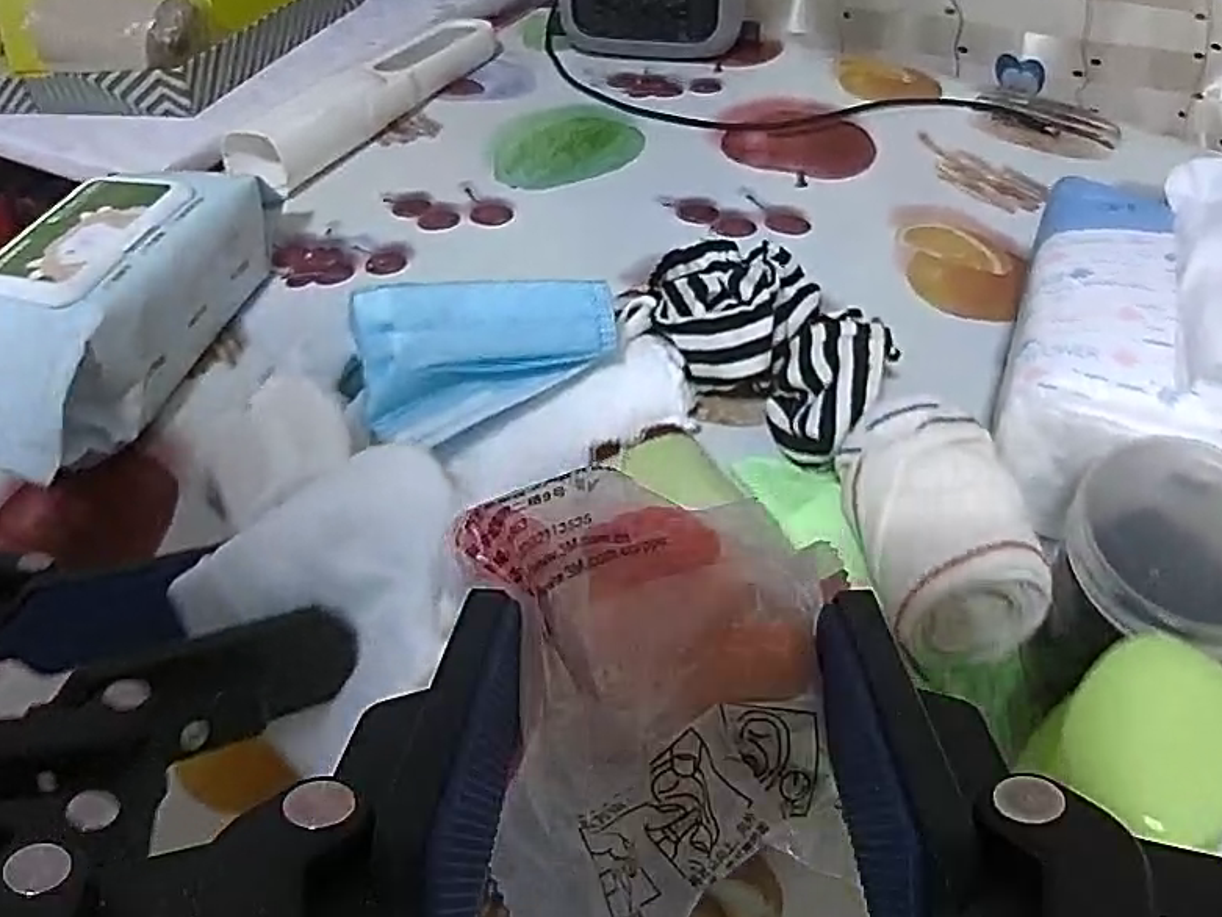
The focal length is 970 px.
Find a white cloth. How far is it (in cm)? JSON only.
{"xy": [941, 517], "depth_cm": 23.5}
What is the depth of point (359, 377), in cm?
28.7
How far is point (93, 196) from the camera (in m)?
0.349
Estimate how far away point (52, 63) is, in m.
0.561
